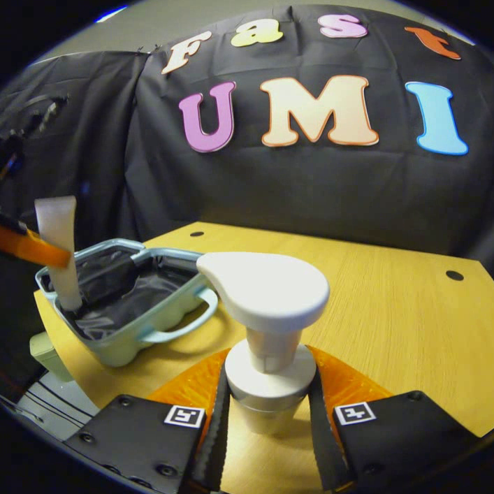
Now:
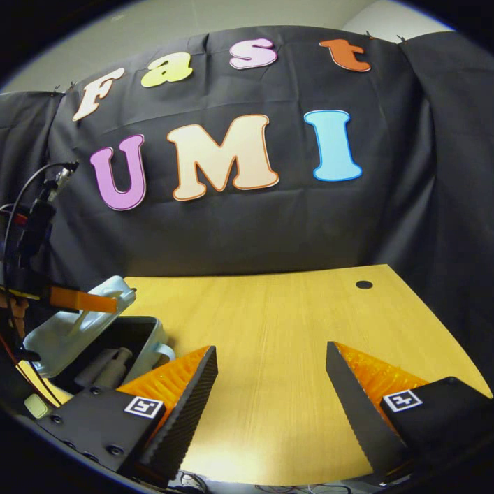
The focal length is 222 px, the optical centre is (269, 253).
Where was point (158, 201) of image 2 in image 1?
[244, 146]
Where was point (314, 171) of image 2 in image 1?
[417, 138]
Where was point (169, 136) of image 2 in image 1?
[262, 86]
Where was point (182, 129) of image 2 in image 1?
[276, 81]
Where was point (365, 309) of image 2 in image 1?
[451, 300]
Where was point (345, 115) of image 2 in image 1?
[447, 92]
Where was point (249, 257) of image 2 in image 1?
[335, 220]
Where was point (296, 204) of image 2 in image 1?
[395, 169]
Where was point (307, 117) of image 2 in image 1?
[408, 86]
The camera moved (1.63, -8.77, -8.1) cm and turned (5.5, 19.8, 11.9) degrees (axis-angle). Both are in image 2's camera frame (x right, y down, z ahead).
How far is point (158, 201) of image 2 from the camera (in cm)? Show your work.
In image 1: (244, 146)
Lens distortion: too large to triangulate
Depth by eye ≈ 72.1 cm
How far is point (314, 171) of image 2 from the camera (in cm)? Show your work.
In image 1: (417, 138)
Lens distortion: too large to triangulate
Depth by eye ≈ 69.4 cm
